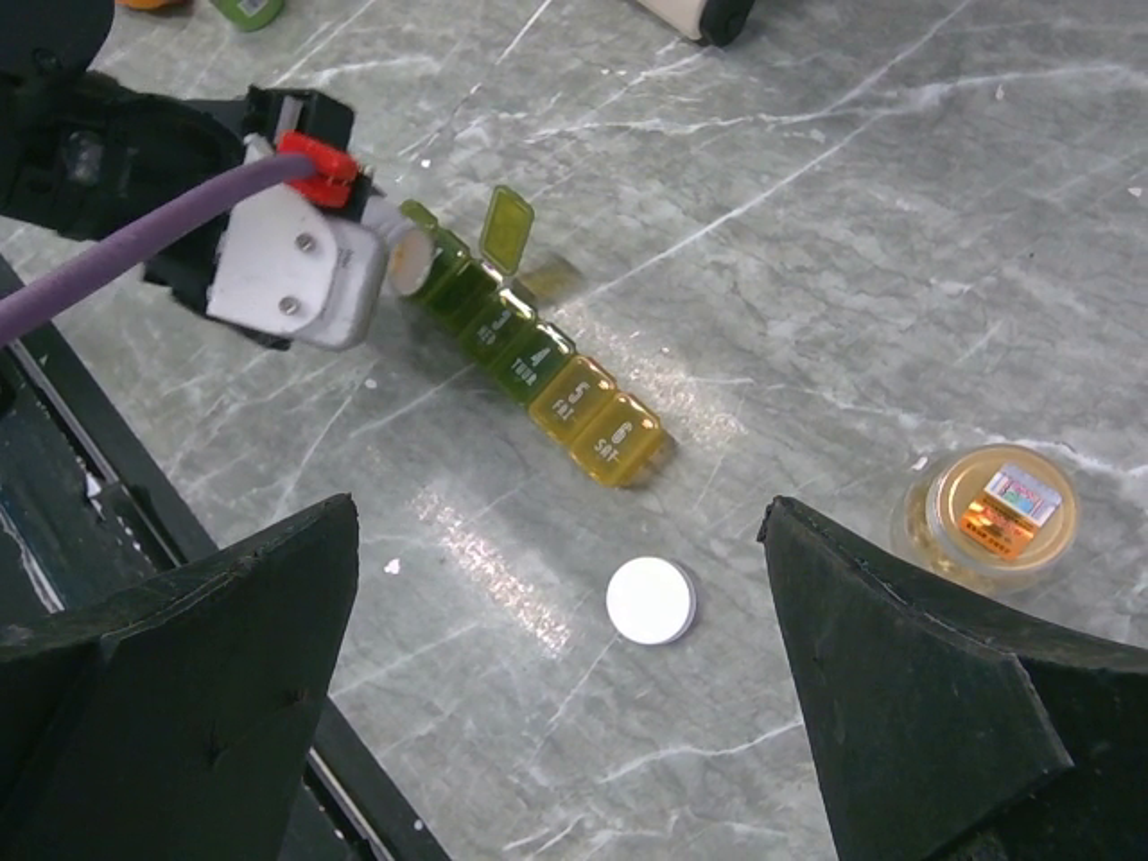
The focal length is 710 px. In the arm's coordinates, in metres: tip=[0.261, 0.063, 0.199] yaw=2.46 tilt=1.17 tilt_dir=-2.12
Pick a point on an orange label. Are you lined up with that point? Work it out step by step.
Orange label: at (992, 512)
Where the gripper would land if lowered vertically: (705, 574)
Offset right in the image ≈ 0.102 m
Offset up in the image ≈ 0.011 m
Image right, in the arm's axes = (cos(yaw), sin(yaw)) = (cos(2.46), sin(2.46)) = (-0.777, 0.630)
Image up, in the arm's axes = (-sin(yaw), cos(yaw)) = (-0.630, -0.777)
Move = offset right × image right + offset up × image up = 0.102 × (-0.777, 0.630) + 0.011 × (-0.630, -0.777) = (-0.086, 0.056) m
Goal = tip + move = (0.261, 0.063) + (-0.086, 0.056) = (0.175, 0.119) m
Distance to move = √((-0.086)² + 0.056²) = 0.103 m
Lined up (within 0.02 m)? 0.103 ≥ 0.02, so no
